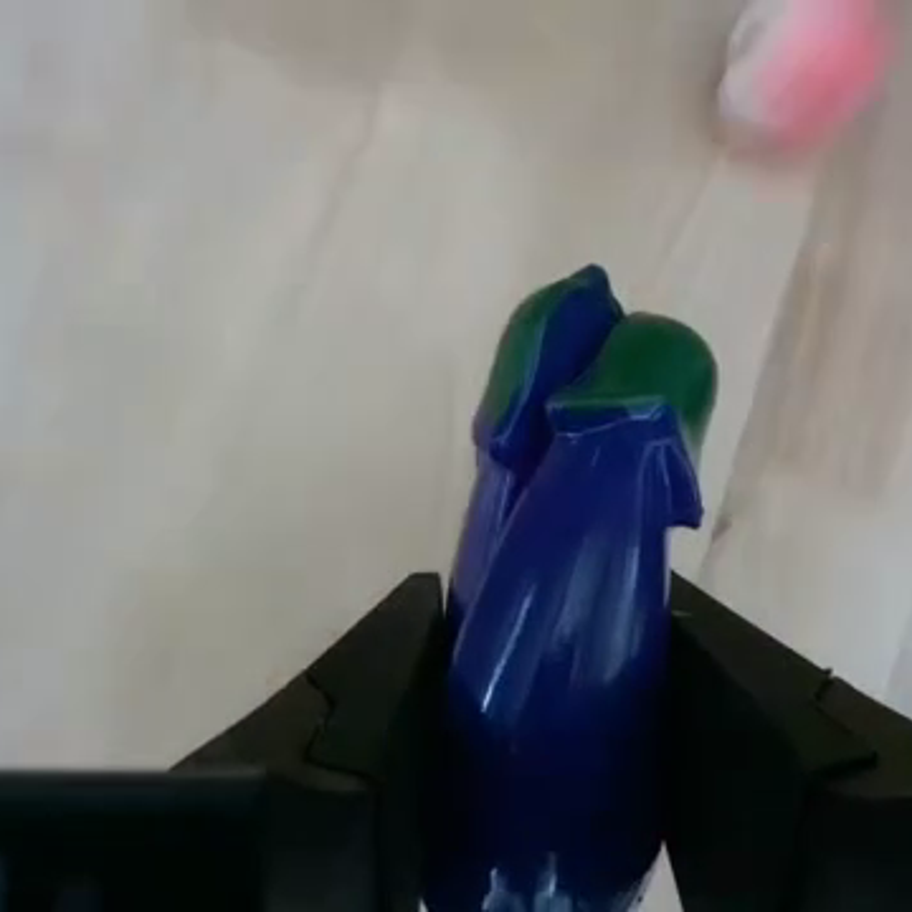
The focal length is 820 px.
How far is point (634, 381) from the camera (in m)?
0.090
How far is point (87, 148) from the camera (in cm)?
15.2
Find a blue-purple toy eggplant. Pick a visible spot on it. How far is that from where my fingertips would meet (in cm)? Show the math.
Where the fingertips would meet: at (512, 608), depth ≈ 11.0 cm
Blue-purple toy eggplant: at (548, 827), depth ≈ 7.7 cm
Ahead = object depth - fingertip depth = 7.7 - 11.0 = -3.3 cm
Right of the fingertips ≈ 0.1 cm
Down from the fingertips ≈ 1.5 cm
Total distance = √(ahead² + right² + down²) = √((-3.3)² + 0.1² + 1.5²) = 3.6 cm
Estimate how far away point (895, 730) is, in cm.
6.3
